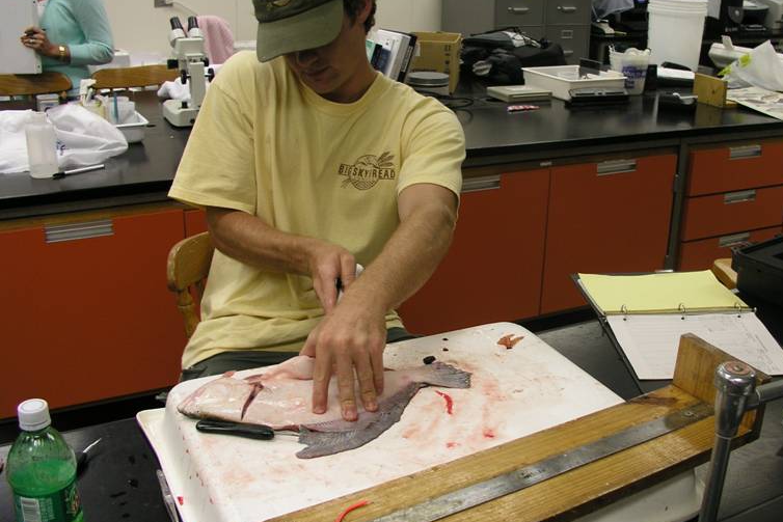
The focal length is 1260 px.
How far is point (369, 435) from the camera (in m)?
2.273
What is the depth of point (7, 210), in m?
3.386
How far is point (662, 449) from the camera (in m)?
2.215
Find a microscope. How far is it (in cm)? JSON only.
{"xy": [188, 72], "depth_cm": 401.6}
